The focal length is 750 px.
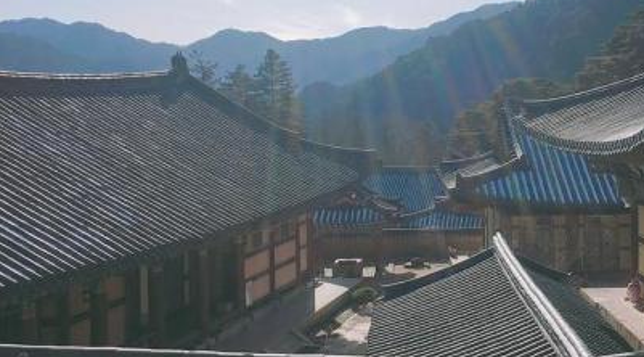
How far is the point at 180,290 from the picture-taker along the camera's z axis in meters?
17.1

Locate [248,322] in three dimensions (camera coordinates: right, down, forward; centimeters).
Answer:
(-181, 360, 1930)

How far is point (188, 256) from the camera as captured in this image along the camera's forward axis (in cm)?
1722

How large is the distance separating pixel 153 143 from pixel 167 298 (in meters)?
3.91

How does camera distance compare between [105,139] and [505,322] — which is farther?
[105,139]

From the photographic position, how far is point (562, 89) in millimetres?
62485

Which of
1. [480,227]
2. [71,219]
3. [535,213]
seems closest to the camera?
[71,219]

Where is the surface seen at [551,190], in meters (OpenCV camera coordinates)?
(6.29, 0.34, 19.99)

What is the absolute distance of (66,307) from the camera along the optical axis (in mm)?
12346

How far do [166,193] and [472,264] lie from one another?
6.23 meters

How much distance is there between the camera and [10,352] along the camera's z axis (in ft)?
19.0

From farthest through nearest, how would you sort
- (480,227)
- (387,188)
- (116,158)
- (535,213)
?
1. (387,188)
2. (480,227)
3. (535,213)
4. (116,158)

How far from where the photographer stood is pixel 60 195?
13.2m

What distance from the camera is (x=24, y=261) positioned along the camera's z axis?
10454mm

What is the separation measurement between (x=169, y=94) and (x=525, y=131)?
1079 centimetres

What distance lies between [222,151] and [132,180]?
214 inches

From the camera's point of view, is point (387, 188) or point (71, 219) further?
point (387, 188)

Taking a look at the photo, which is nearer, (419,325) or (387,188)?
(419,325)

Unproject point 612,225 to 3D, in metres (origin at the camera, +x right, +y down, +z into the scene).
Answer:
(7.92, 1.31, 19.73)

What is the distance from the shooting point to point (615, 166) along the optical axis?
15.3 metres

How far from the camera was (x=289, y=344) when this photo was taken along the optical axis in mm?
18420

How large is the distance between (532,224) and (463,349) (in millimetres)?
11247

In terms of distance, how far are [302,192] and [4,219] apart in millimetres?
10024
